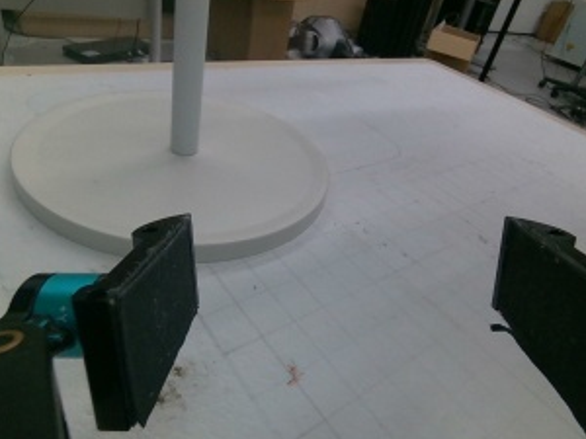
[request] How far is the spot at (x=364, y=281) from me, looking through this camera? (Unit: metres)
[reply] 0.245 metres
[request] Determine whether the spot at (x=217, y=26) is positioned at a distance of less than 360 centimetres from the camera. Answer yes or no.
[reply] Yes
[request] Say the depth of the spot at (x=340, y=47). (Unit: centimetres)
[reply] 241.7 centimetres
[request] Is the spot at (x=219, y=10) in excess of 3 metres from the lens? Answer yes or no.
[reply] No
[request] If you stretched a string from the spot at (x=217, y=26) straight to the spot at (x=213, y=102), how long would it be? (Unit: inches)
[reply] 83.8 inches
